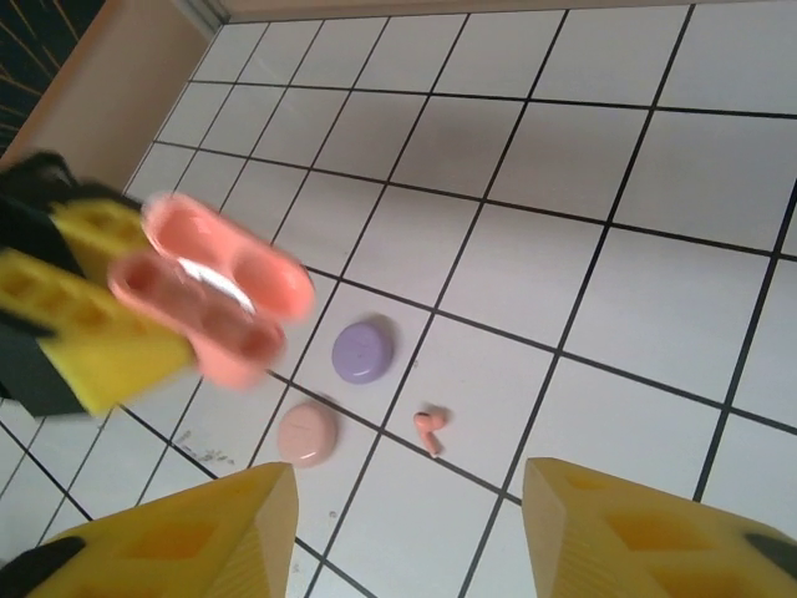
6cm wide hole, the round pink disc near <308, 430> pass or not -> Yep
3cm wide hole, the purple disc near <364, 348> pass or not -> Nope
2cm wide hole, the pink charging case near <237, 341> pass or not -> Nope
From end to end, how long is the pink charging case near <237, 341>? -> Approx. 5.5cm
Compare the depth of the round pink disc near <308, 430> and the pink charging case near <237, 341>. Which is farther? -> The round pink disc
Camera-to-purple disc near <364, 348> range? -> Approx. 37.8cm
